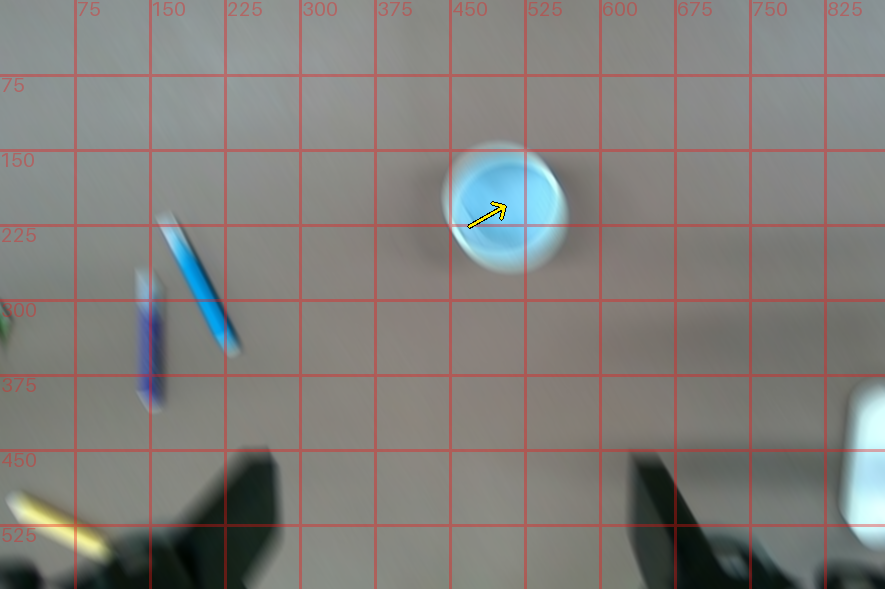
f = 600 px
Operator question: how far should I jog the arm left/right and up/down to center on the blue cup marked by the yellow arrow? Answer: Move 0.017 meters right and 0.058 meters up.
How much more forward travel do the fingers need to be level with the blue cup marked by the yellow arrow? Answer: Approximately 0.400 meters.
